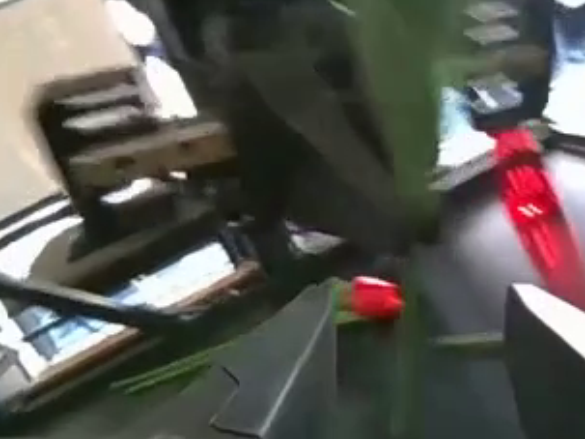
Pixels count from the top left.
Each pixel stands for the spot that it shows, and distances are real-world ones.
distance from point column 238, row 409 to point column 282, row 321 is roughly 2.4 centimeters
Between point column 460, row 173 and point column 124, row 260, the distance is 58.8 centimeters.
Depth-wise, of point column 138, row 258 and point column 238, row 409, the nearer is point column 238, row 409.
